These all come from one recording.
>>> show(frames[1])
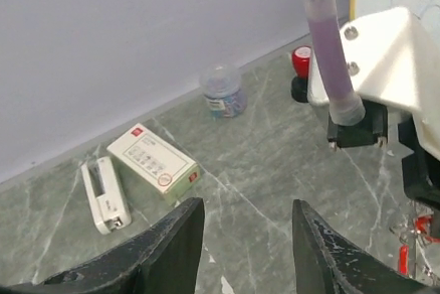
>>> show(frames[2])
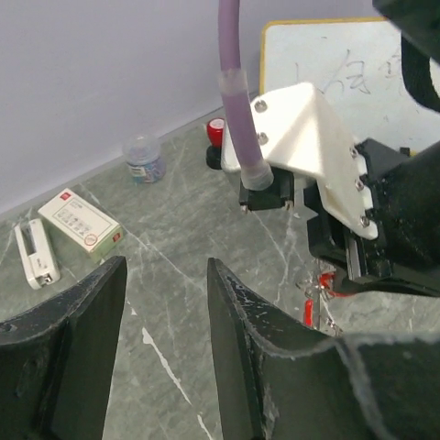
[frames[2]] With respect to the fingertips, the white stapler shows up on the left side of the frame.
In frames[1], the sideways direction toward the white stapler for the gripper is left.
